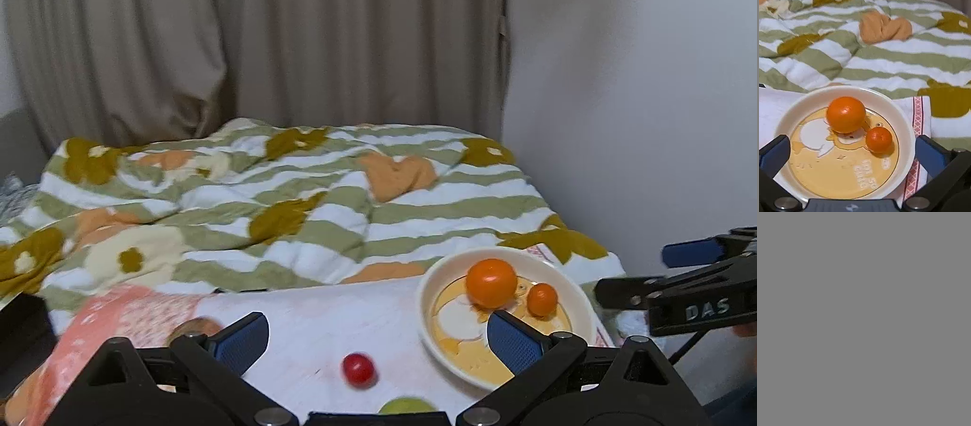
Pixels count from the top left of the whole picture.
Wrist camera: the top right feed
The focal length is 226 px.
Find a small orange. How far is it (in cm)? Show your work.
Position in the image: (878, 138)
Opposite edges: (879, 126), (879, 153)
Size in pixels = 153 − 126 = 27 px
Real size ≈ 3.7 cm
Distance from the camera = focal length × real size / size in pixels = 226 × 3.7 / 27 = 31.0 cm
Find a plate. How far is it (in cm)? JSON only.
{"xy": [904, 122], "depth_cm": 31.4}
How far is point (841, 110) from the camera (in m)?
0.316
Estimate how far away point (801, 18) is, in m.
1.004
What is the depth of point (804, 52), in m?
0.719
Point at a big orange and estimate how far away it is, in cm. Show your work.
Position in the image: (846, 114)
Opposite edges: (825, 116), (866, 115)
Size in pixels = √((866 − 825)² + (116 − 115)²) = 41 px
Real size ≈ 5.9 cm
Distance from the camera = focal length × real size / size in pixels = 226 × 5.9 / 41 = 32.5 cm
